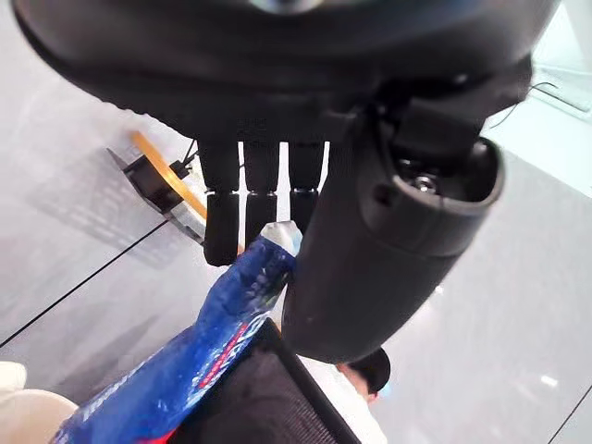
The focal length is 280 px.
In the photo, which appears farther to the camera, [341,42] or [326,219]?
[326,219]

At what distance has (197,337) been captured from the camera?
9.3 centimetres

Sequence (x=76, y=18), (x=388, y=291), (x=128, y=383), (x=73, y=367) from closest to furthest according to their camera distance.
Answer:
(x=76, y=18) → (x=388, y=291) → (x=128, y=383) → (x=73, y=367)

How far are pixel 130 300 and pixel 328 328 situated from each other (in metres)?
0.64

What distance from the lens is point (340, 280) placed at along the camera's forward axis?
0.219 feet

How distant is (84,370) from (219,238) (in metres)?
0.74

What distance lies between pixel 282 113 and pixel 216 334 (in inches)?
2.84

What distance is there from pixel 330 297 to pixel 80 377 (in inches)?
32.89

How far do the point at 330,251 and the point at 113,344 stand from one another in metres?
0.76

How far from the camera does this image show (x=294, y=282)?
8.2 cm

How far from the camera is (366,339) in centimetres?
7.5

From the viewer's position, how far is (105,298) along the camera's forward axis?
21.26 inches

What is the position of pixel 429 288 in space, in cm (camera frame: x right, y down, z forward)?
(3.0, 1.3, 6.3)

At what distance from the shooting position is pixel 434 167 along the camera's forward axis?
0.06 meters

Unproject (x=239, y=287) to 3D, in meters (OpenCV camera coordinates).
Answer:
(-0.019, 0.018, 0.091)

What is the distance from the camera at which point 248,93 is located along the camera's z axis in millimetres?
49

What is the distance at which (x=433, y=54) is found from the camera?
0.138 feet

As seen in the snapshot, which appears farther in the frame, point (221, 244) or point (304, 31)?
point (221, 244)

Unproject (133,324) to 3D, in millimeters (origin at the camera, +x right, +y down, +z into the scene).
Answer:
(-375, 213, 643)

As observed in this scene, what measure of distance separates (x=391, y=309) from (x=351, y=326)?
1.2cm

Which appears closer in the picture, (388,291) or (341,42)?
(341,42)

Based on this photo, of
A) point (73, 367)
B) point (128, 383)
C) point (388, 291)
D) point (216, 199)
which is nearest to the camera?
point (388, 291)

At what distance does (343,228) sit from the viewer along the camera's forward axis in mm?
62
